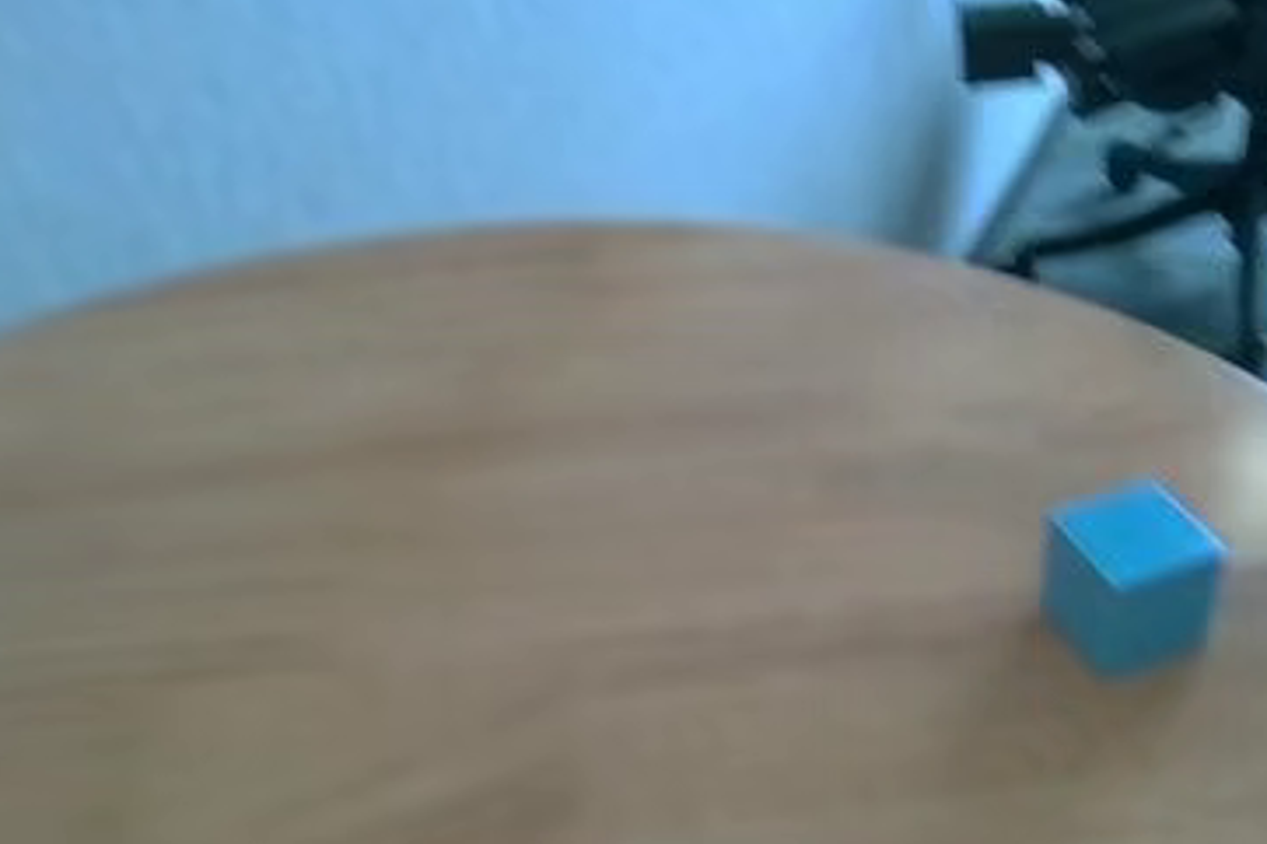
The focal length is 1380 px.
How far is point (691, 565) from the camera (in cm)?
36.7
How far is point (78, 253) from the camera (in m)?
0.56
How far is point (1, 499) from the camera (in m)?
0.41
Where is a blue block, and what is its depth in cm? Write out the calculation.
Location: (1135, 569)
Opposite edges: (1134, 488), (1134, 674)
Size in the image = 674 - 488 = 186 px
Actual size ≈ 4.4 cm
Depth = focal length × actual size / size in the image = 1380 × 4.4 / 186 = 32.6 cm
